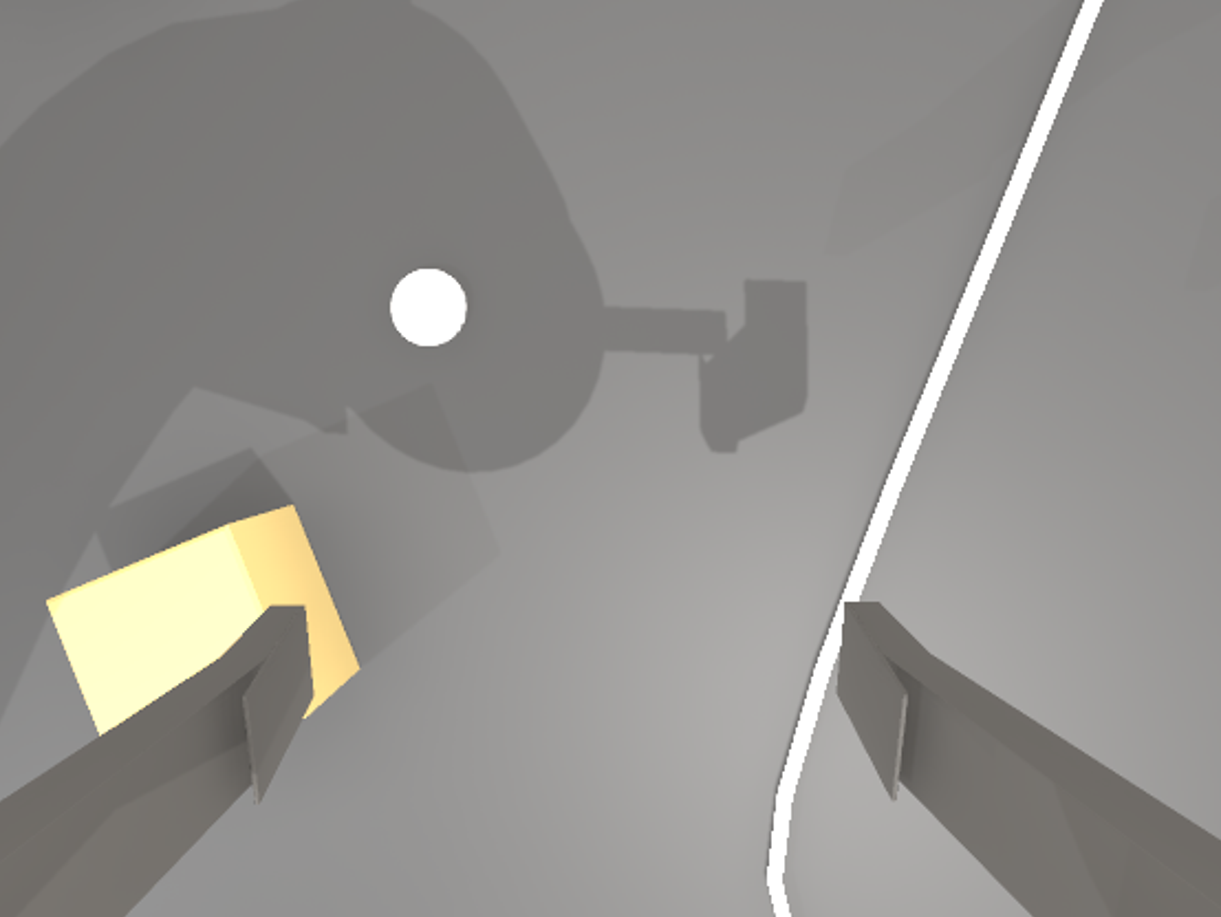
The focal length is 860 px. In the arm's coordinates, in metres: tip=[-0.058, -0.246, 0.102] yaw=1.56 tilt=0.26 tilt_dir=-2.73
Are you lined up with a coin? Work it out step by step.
Coin: pixel (428, 307)
Where the gripper would land: (611, 551)
Error right in the image ~ -0.051 m
Error up in the image ~ 0.068 m
Image right, in the arm's axes = (cos(yaw), sin(yaw)) = (cos(1.56), sin(1.56)) = (0.011, 1.000)
Image up, in the arm's axes = (-sin(yaw), cos(yaw)) = (-1.000, 0.011)
Move = error right * image right + error up * image up = -0.051 * (0.011, 1.000) + 0.068 * (-1.000, 0.011) = (-0.069, -0.050) m
Target = tip + move = (-0.058, -0.246) + (-0.069, -0.050) = (-0.127, -0.296) m
Distance to move = sqrt((-0.069)**2 + (-0.050)**2) = 0.085 m
Lined up (within 0.02 m)? 0.085 >= 0.02, so no
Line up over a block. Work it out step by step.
Block: pixel (197, 613)
Where the gripper would land: (611, 551)
Error right in the image ~ -0.100 m
Error up in the image ~ -0.009 m
Image right, in the arm's axes = (cos(yaw), sin(yaw)) = (cos(1.56), sin(1.56)) = (0.011, 1.000)
Image up, in the arm's axes = (-sin(yaw), cos(yaw)) = (-1.000, 0.011)
Move = error right * image right + error up * image up = -0.100 * (0.011, 1.000) + (-0.009) * (-1.000, 0.011) = (0.008, -0.100) m
Target = tip + move = (-0.058, -0.246) + (0.008, -0.100) = (-0.050, -0.346) m
Distance to move = sqrt(0.008**2 + (-0.100)**2) = 0.100 m
Lined up already (within 0.02 m)? 0.100 >= 0.02, so no
